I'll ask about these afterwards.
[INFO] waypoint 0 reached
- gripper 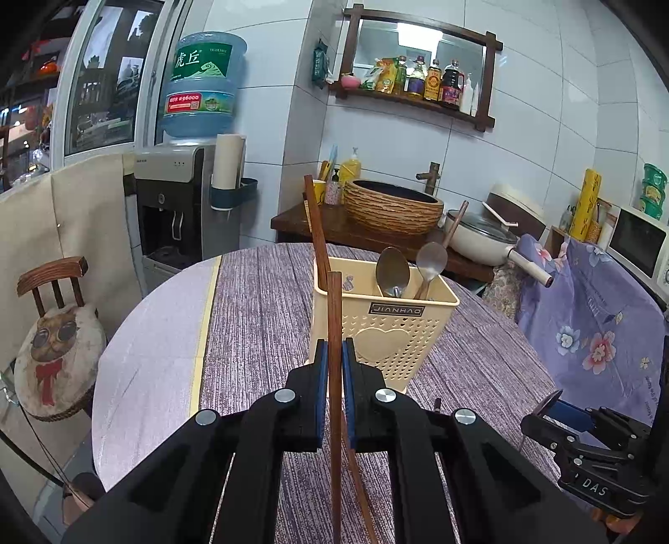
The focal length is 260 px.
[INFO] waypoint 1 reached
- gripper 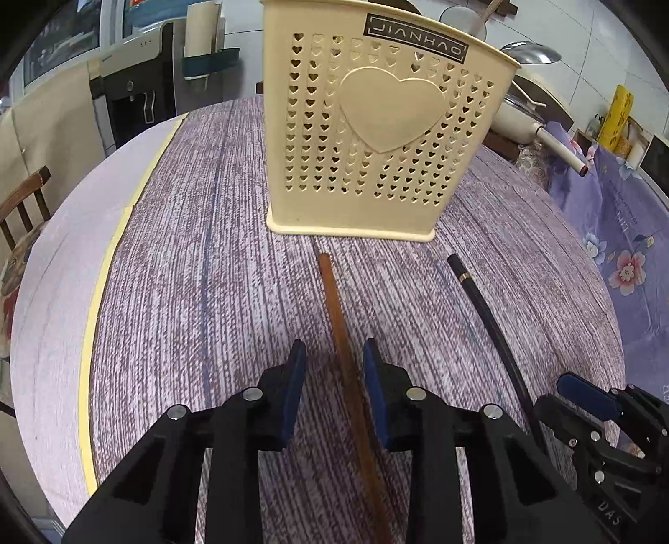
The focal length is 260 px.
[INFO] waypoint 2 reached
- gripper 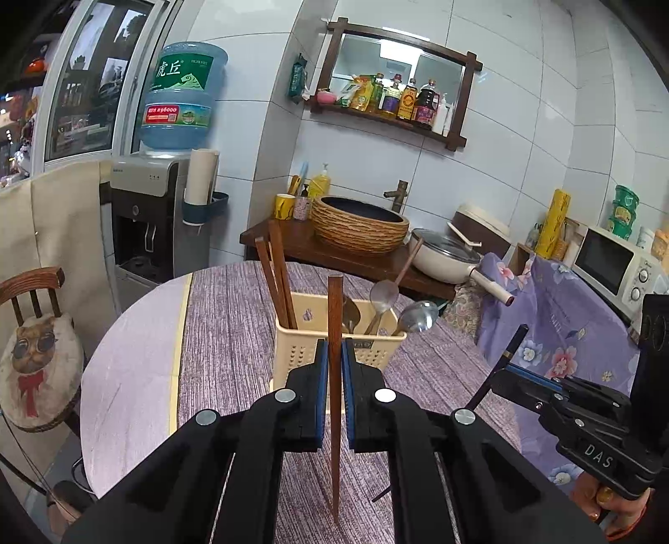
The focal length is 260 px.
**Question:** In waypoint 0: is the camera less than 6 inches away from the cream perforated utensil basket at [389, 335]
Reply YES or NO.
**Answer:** NO.

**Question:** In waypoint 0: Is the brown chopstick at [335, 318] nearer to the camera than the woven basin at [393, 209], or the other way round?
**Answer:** brown chopstick

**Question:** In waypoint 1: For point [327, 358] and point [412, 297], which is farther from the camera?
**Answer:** point [412, 297]

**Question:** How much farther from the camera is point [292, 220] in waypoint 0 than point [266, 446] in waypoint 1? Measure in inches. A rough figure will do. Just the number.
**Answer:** 32

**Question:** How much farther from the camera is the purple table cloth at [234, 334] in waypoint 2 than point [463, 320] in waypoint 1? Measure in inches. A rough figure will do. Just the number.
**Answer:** 10

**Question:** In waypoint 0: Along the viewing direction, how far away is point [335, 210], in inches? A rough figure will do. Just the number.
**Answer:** 41

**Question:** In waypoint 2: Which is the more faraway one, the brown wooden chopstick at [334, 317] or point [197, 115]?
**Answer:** point [197, 115]

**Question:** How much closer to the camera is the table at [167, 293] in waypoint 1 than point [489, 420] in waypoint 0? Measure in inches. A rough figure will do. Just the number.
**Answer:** 5

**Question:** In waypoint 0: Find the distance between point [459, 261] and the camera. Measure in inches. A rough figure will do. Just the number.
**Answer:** 31

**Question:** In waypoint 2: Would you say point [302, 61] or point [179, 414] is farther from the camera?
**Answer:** point [302, 61]

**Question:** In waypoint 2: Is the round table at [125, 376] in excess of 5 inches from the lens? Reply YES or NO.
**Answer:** YES.

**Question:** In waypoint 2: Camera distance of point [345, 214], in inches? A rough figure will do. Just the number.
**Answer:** 32

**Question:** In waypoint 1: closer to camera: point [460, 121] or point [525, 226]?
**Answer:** point [460, 121]

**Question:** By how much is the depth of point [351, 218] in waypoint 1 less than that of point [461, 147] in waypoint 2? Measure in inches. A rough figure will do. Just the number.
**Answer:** 33

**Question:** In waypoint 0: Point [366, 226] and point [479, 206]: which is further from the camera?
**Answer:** point [479, 206]

